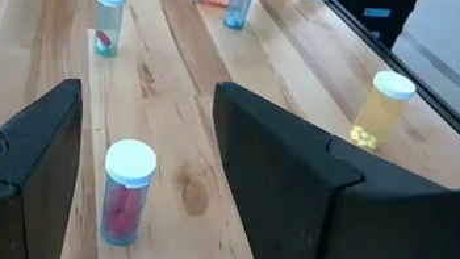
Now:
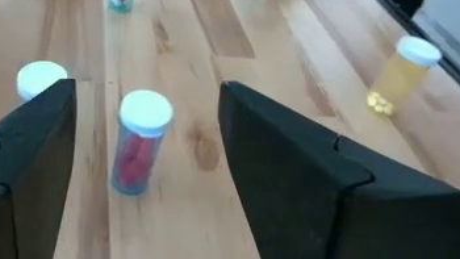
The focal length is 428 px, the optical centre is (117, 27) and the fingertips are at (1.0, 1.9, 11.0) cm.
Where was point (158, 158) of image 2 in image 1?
[145, 207]
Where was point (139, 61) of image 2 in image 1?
[125, 106]
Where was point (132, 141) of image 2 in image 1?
[118, 192]
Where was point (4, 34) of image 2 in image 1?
out of view
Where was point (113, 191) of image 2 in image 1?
[102, 243]
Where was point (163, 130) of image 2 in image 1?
[149, 179]
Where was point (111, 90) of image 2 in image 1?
[98, 136]
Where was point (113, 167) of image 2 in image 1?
[102, 219]
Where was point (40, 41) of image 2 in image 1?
[26, 90]
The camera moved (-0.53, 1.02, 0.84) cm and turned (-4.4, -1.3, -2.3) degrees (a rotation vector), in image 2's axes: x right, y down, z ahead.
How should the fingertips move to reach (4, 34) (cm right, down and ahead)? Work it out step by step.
Match in image 1: out of view, so can't triangulate
Depth ≈ 34.8 cm
Right of the camera = (x - centre x) · depth / focal length = (4 - 117) · 34.8 / 428 = -9.2 cm
Down from the camera = (y - centre y) · depth / focal length = (34 - 27) · 34.8 / 428 = 0.6 cm
Offset = (right, down, depth) - fingertips = (-9.2, 0.6, 34.8) - (1.0, 1.9, 11.0) = (-10.2, -1.3, 23.8) cm
Is that point where the fingertips would close? no
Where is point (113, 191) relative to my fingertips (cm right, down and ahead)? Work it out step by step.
Match in image 1: (102, 243)
Lens distortion: small
Without the rotation = (102, 243) rotated by (4.4, 1.3, 2.3) degrees = (104, 203)
Shift in y = 203 - 191 = 12 px
Pixels from centre = 203 - 27 = 176 px
Depth = (focal length · move down - pixels from centre · move ahead) / shift = (428 · 1.02 - 176 · 0.84) / 12 = (436.56 - 147.84) / 12 = 288.72 / 12 = 24.1 cm
Right of the camera = (x - centre x) · depth / focal length = (113 - 117) · 24.1 / 428 = -0.2 cm
Down from the camera = (y - centre y) · depth / focal length = (191 - 27) · 24.1 / 428 = 9.2 cm
Offset = (right, down, depth) - fingertips = (-0.2, 9.2, 24.1) - (1.0, 1.9, 11.0) = (-1.2, 7.3, 13.1) cm
Is that point where the fingertips would close? no
